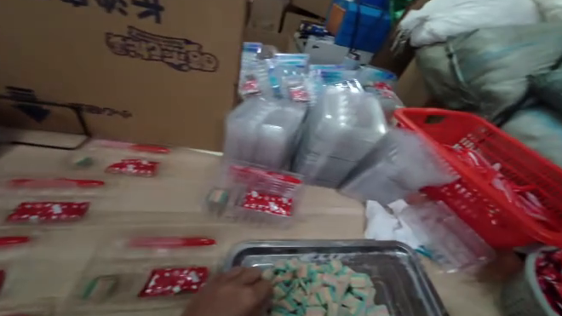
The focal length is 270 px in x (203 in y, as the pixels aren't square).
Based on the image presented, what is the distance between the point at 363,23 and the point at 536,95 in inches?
43.77

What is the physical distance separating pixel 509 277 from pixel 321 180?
0.391 metres

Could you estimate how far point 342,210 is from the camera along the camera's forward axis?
1.715 ft

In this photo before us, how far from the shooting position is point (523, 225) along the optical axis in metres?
0.364

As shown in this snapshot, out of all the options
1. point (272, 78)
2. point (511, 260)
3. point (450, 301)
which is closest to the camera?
point (450, 301)

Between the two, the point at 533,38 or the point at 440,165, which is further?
the point at 533,38

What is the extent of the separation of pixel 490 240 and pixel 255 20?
3.032m

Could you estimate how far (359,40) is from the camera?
4.871ft

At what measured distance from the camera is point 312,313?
0.335 meters

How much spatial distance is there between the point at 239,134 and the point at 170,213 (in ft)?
0.616

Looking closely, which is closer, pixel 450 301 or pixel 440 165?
pixel 450 301

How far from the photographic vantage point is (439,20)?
947mm

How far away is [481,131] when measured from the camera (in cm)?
71.0

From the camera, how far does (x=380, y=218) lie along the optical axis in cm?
47.6

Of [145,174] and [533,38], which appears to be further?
[533,38]

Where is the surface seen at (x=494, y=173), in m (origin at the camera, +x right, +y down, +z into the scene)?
(0.521, 0.050, 0.597)

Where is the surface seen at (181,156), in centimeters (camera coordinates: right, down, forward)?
(-18.5, -0.6, 55.1)

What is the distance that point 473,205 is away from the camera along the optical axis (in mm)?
471

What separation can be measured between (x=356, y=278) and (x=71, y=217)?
41.7cm

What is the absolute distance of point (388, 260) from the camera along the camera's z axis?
0.438 metres

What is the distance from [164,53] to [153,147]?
0.262m

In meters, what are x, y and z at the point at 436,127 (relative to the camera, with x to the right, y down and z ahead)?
(0.418, -0.108, 0.670)

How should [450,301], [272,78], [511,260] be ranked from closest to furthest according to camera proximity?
1. [450,301]
2. [511,260]
3. [272,78]
